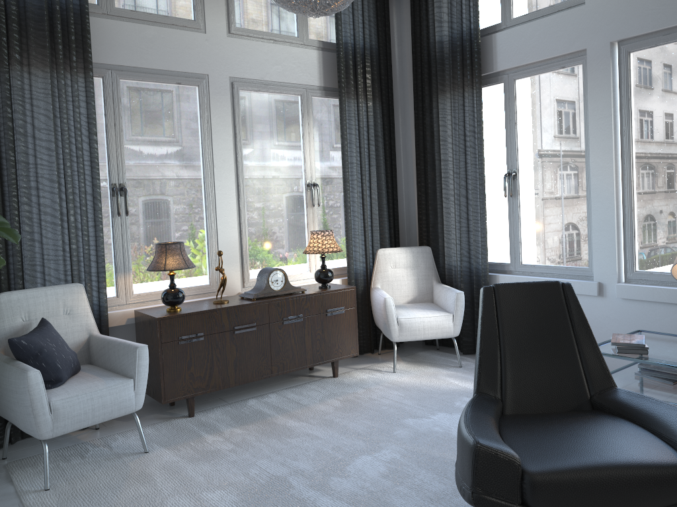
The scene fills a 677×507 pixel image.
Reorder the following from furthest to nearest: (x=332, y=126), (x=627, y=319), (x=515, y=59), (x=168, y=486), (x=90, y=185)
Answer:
1. (x=332, y=126)
2. (x=515, y=59)
3. (x=627, y=319)
4. (x=90, y=185)
5. (x=168, y=486)

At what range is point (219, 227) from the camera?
3955mm

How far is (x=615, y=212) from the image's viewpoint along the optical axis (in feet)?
11.8

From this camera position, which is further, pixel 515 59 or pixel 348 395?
pixel 515 59

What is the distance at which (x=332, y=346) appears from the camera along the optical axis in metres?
3.92

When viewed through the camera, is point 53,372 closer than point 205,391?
Yes

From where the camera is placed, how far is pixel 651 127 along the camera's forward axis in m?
3.46

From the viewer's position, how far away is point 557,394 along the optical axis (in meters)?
2.27

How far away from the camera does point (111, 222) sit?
3525 millimetres

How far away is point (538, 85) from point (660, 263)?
4.68ft

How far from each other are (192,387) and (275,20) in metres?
2.61

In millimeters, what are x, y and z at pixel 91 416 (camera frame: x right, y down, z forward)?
(-1132, 855, 2685)

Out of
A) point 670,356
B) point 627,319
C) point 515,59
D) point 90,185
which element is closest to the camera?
point 670,356

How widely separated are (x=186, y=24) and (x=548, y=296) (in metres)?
2.82

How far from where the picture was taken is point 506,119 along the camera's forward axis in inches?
166

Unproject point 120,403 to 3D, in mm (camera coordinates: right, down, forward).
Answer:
(-1035, 823, 2784)

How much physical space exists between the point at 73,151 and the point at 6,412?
1.42m

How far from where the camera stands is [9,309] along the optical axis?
291 cm

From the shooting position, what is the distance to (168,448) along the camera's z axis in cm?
292

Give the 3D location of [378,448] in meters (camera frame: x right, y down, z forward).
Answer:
(0.19, 1.04, 2.78)

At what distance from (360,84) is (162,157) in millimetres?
1644

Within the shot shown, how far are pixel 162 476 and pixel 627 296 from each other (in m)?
2.79

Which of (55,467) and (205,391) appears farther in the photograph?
(205,391)
